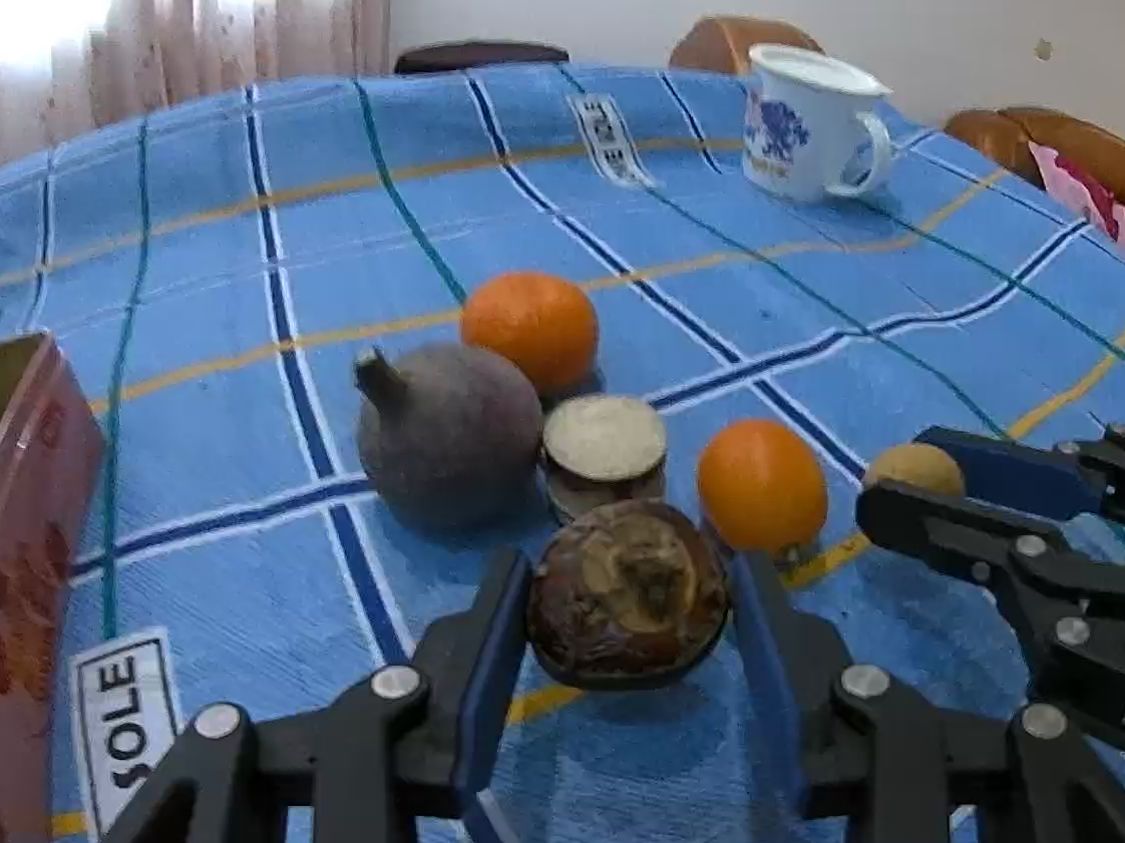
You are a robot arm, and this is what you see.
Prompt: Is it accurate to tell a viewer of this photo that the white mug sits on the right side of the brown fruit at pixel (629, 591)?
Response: yes

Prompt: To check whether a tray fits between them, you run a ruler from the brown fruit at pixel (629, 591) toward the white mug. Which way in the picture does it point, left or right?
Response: right

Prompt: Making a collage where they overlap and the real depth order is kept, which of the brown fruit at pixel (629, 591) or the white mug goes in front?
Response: the brown fruit

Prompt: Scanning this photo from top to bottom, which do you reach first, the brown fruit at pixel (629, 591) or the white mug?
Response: the white mug

